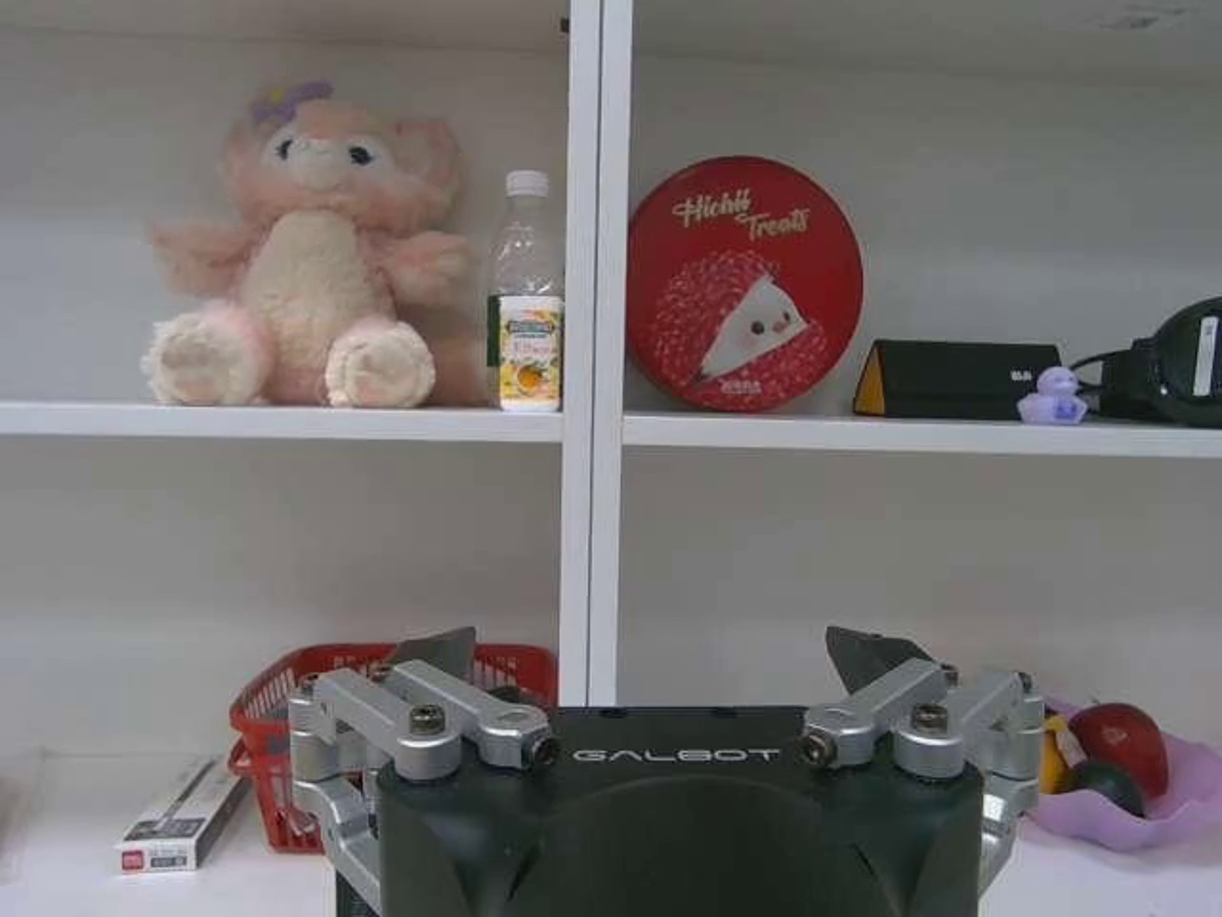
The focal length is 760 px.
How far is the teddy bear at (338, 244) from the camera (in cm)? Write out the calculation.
Actual size ≈ 24.3 cm
Edges: (152, 241), (469, 247)
Apparent size = √((469 - 152)² + (247 - 241)²) = 317 px
Depth = focal length × actual size / apparent size = 760 × 24.3 / 317 = 58.3 cm
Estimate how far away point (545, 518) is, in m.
0.728
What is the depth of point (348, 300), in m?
0.575
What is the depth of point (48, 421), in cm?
46.1
